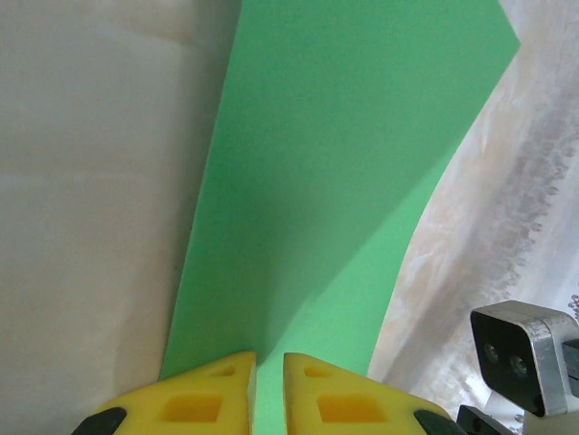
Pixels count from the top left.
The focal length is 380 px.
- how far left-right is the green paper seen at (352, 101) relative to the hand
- 1.8 cm right
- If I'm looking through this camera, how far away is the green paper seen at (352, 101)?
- 8.4 cm
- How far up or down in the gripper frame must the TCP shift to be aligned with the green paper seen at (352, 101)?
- 6.2 cm up
